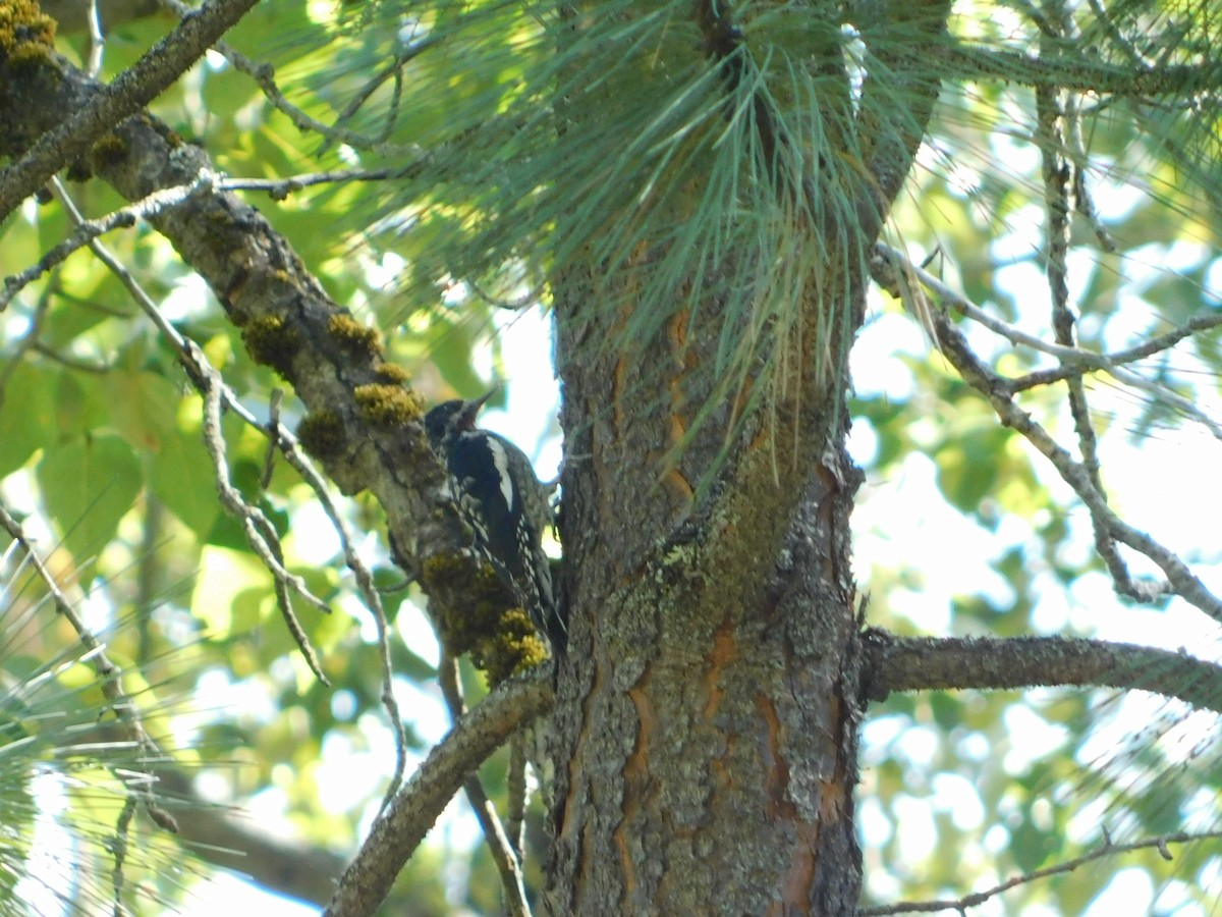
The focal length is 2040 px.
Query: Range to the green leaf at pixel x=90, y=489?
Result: 1.53 m
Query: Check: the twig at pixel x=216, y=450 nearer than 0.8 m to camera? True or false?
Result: False
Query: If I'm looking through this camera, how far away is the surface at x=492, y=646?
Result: 1.36 m
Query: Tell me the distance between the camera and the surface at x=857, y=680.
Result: 1.17 m
